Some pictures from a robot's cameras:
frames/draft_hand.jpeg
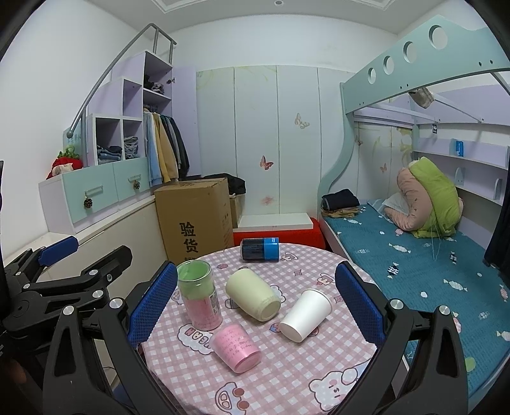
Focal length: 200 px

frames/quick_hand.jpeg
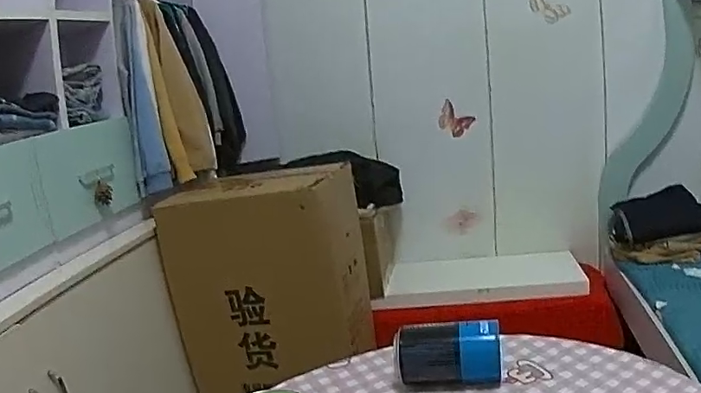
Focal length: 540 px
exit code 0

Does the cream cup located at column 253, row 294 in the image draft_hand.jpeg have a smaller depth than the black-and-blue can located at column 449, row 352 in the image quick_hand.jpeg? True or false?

true

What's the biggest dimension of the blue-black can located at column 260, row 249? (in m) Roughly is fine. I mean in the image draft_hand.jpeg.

0.11 m

